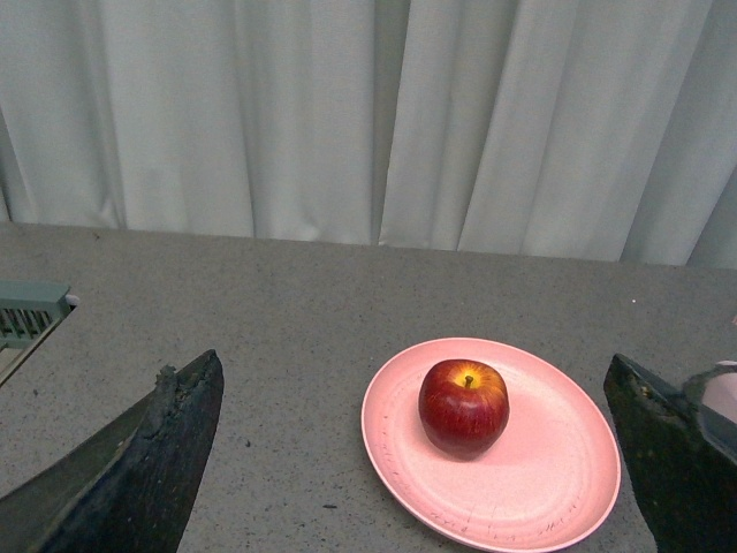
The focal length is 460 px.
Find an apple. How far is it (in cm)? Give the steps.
Pixel: (463, 406)
Edge pixels: (464, 358), (464, 456)
Size in the image = 456 - 358 = 98 px
True size ≈ 8.2 cm
Depth = focal length * true size / size in the image = 460 * 8.2 / 98 = 38.5 cm
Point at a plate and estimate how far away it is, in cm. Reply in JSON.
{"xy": [554, 472], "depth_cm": 39.7}
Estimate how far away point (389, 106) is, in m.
0.63
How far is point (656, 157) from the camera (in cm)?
67.6
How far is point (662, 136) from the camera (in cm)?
64.0
